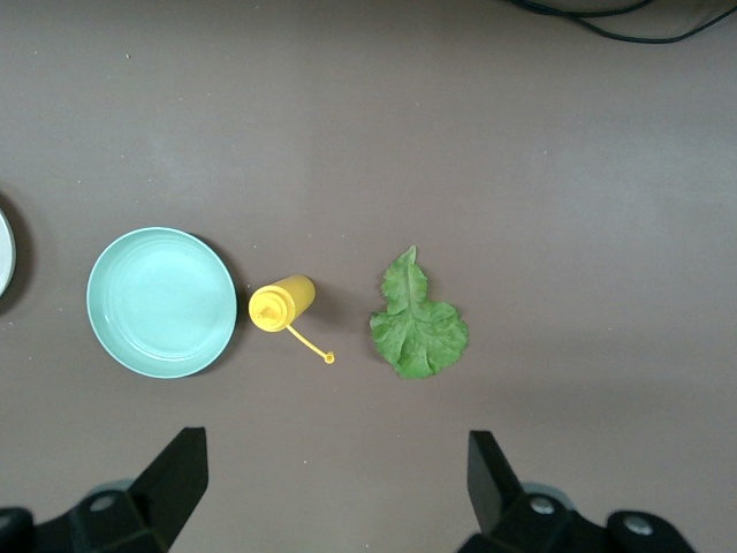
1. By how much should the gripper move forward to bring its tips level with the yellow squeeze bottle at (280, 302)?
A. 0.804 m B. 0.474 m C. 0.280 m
C. 0.280 m
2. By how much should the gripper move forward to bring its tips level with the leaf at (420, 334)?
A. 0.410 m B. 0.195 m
A. 0.410 m
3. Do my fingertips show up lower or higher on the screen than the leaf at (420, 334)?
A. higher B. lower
B. lower
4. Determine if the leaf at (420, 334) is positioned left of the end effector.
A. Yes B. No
B. No
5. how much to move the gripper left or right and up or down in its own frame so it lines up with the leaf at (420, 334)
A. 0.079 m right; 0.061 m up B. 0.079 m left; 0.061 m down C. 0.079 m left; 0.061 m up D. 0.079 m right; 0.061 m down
D. 0.079 m right; 0.061 m down
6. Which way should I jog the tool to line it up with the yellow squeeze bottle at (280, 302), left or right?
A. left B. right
A. left
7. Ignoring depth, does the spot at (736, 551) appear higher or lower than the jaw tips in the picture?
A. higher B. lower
B. lower
